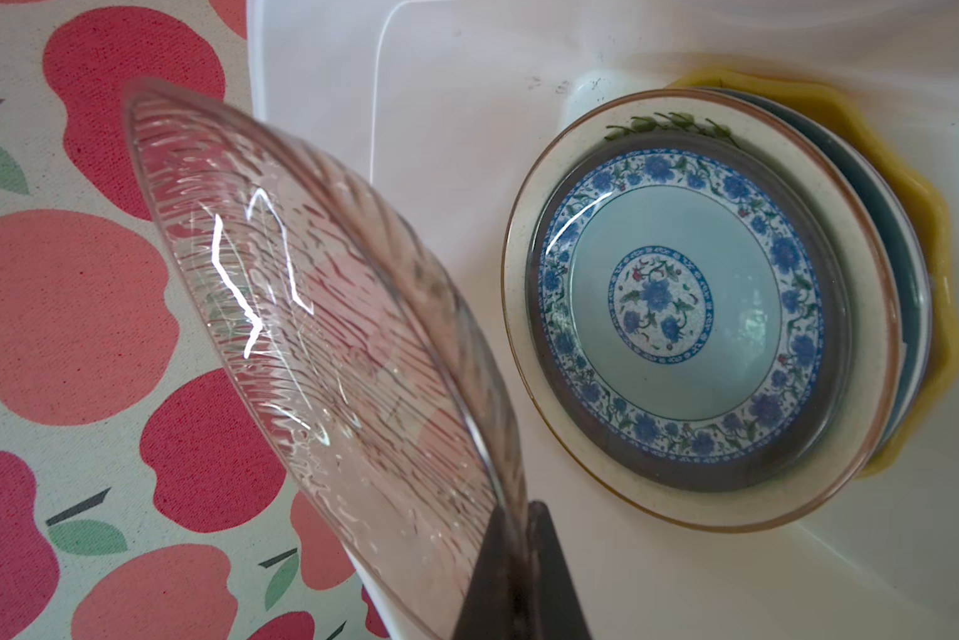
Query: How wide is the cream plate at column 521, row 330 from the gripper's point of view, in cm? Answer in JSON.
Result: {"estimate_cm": 17.4}
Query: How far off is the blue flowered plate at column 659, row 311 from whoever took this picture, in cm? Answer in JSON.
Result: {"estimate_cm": 20.7}
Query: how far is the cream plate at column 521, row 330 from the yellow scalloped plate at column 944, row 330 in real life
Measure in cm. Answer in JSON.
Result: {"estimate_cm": 18.2}
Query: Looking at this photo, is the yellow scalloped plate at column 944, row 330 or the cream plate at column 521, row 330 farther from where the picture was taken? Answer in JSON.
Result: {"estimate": "cream plate"}
